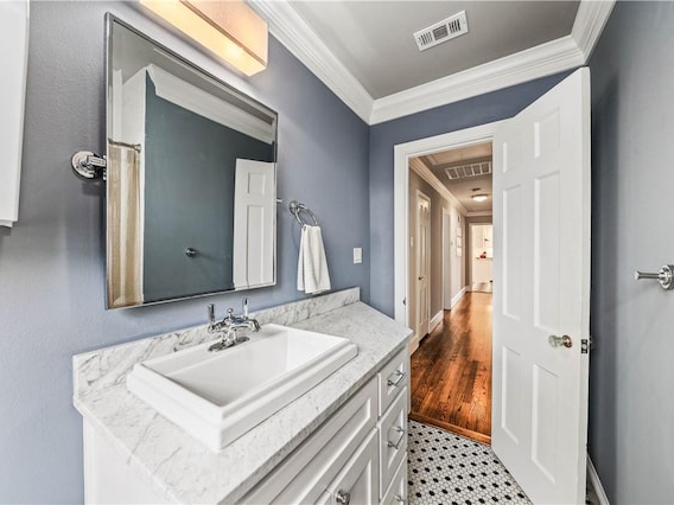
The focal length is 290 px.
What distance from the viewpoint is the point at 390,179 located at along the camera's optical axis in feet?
7.37

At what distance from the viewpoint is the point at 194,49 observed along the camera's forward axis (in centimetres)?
105

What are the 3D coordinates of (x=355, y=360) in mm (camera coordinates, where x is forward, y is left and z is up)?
(996, -61, -376)

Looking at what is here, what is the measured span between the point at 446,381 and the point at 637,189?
2.20m

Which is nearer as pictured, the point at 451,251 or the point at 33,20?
the point at 33,20

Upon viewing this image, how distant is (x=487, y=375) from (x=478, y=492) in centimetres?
153

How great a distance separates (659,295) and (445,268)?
16.3ft

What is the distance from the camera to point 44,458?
70cm

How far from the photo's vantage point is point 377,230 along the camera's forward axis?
2.28m

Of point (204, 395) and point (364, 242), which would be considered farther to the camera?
point (364, 242)

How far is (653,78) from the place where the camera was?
0.98m

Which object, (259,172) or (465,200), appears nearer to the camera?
(259,172)

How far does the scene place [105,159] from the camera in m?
0.78

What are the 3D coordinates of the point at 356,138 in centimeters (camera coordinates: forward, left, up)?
(215, -14, 85)

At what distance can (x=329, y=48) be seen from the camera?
5.41 ft

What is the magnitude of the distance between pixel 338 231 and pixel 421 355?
224 cm

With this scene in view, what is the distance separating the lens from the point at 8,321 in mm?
644

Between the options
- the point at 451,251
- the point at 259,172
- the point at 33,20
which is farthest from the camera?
the point at 451,251

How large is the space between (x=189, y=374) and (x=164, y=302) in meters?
0.27

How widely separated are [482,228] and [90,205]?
10528 mm

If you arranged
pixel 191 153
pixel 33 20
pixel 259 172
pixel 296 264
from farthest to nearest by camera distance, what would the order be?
1. pixel 296 264
2. pixel 259 172
3. pixel 191 153
4. pixel 33 20

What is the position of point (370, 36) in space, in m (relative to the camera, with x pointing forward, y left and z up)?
(1.57, -0.18, 1.18)

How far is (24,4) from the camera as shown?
60 cm
